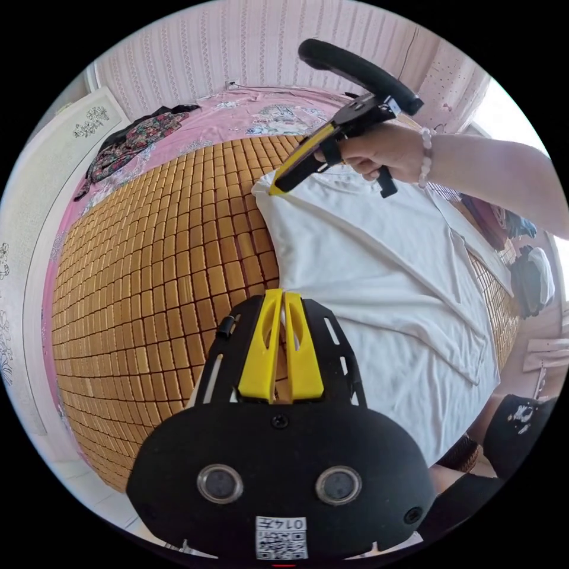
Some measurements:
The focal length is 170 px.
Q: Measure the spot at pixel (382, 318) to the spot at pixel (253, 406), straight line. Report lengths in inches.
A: 9.1 in.
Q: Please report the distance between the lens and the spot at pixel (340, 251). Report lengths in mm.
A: 250 mm.
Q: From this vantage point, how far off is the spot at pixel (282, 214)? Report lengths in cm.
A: 24.8 cm.
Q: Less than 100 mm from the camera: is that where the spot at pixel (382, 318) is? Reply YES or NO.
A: NO.
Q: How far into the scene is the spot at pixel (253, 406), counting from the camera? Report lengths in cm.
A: 4.9 cm.
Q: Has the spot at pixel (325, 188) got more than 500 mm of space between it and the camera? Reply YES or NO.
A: NO.
